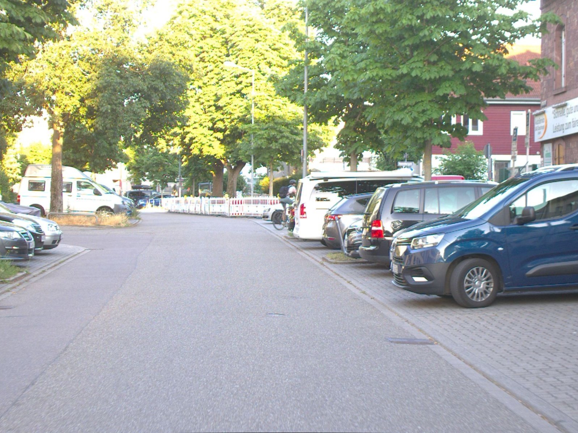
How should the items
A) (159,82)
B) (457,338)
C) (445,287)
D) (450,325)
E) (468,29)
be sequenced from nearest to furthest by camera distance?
1. (457,338)
2. (450,325)
3. (445,287)
4. (468,29)
5. (159,82)

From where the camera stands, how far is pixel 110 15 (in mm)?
52302

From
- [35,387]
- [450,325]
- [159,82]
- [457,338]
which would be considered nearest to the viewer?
[35,387]

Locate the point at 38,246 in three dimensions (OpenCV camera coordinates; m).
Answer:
(-4.83, 0.57, 23.77)

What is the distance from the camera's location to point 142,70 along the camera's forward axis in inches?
1984

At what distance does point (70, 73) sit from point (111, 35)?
6303 millimetres

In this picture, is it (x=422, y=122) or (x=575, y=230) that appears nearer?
(x=575, y=230)

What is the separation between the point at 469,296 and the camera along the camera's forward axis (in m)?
15.8

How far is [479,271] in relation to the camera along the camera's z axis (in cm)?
1581

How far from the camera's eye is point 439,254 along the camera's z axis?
15.9 m

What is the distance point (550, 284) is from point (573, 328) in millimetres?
2127

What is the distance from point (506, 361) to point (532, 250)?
4.50m

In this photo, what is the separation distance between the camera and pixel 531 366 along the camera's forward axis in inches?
441

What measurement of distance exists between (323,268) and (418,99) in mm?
4134

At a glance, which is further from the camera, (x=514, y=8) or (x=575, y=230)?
(x=514, y=8)

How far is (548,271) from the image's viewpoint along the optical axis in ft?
52.1

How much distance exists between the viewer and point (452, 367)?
11358 mm

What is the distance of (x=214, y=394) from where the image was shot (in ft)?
31.0

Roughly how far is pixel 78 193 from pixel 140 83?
819 centimetres

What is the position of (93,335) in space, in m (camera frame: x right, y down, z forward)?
(-2.16, 1.30, 13.65)

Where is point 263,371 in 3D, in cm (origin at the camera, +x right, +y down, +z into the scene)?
(-22, 134, 1077)

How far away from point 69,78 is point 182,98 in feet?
15.4

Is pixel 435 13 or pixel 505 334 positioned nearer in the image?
pixel 505 334
